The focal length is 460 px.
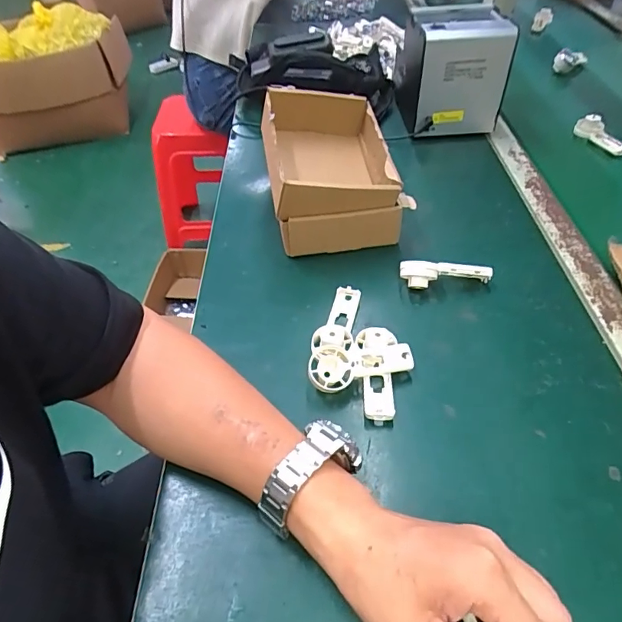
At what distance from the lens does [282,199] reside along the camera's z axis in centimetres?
47.7

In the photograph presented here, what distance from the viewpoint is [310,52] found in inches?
28.53

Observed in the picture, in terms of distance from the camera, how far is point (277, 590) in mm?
309

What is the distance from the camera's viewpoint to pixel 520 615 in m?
0.232

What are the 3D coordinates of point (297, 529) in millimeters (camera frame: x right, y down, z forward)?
(-8, 137, 289)

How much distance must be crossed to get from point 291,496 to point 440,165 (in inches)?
21.01

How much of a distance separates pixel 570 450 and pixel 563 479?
28mm

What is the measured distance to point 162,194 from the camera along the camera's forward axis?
140.5 cm

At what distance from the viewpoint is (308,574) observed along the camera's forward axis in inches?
12.40

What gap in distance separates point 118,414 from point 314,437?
0.534ft

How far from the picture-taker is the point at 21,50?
1.805 m

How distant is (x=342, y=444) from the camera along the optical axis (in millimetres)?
317

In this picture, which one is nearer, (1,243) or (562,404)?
(1,243)

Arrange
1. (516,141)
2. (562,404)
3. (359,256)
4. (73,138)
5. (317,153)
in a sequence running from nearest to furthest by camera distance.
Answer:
(562,404)
(359,256)
(317,153)
(516,141)
(73,138)

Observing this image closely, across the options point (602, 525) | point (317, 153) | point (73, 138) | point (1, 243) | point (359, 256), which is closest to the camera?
point (1, 243)

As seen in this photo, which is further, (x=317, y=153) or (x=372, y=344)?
(x=317, y=153)

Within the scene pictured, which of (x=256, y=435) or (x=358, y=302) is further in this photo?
(x=358, y=302)

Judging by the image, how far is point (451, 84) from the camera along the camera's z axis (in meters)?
0.655

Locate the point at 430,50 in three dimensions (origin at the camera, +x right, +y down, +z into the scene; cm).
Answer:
(15.7, -34.3, 60.6)

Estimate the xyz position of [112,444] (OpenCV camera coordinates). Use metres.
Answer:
(-0.234, 0.157, 0.542)

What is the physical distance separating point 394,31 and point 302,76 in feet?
1.020

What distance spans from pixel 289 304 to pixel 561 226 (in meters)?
0.348

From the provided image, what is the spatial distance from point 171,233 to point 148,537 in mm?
1332
